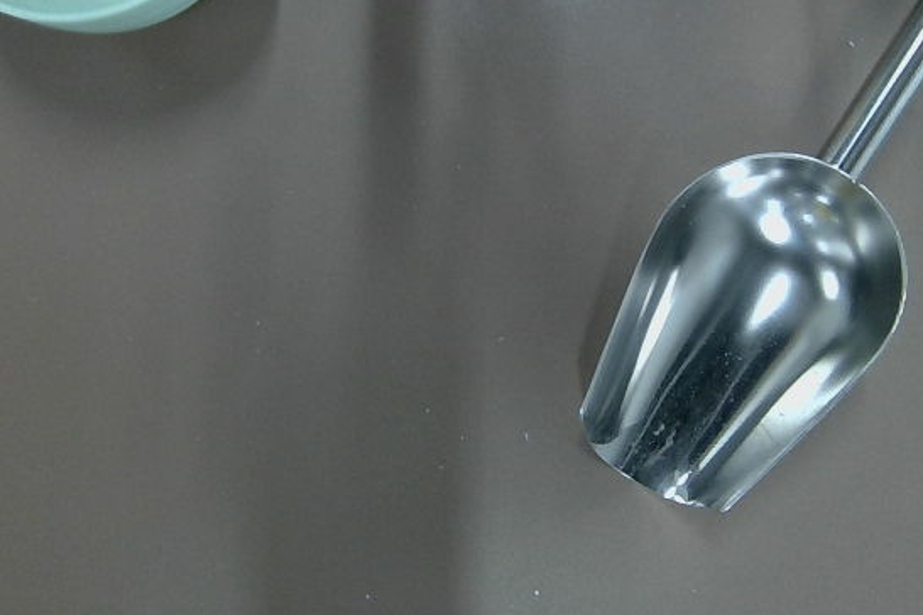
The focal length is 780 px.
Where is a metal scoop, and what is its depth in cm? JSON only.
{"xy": [763, 298], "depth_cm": 31.2}
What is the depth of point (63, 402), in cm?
33.6
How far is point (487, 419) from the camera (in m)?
0.332
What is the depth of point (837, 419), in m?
0.329
